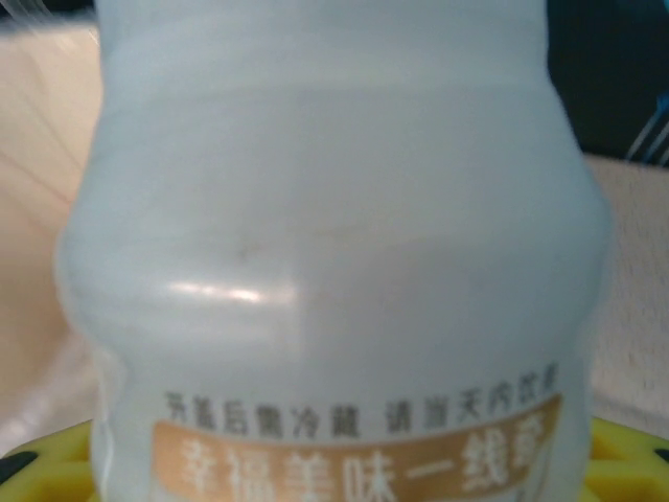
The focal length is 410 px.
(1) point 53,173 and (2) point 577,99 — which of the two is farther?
(2) point 577,99

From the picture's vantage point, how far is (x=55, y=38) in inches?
10.10

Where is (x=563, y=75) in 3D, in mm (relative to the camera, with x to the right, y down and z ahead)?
(259, -203, 460)

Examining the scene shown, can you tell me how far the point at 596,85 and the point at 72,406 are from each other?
0.68m

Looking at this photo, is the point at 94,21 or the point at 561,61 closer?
the point at 94,21

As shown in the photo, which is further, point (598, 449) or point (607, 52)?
point (607, 52)

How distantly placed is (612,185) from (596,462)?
54.3 cm

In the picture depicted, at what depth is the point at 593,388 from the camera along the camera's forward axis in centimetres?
38.9

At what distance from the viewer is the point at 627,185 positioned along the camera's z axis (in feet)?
1.62

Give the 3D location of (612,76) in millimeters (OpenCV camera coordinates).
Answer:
(301, -195, 442)

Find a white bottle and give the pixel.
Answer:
(335, 260)

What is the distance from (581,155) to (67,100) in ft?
1.85

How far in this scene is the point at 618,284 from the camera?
1.430 feet

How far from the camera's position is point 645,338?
40.6cm

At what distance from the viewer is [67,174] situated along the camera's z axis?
33.6cm

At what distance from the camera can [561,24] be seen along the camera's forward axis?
1.372ft

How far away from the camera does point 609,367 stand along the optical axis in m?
0.40

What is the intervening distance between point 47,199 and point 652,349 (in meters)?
0.58
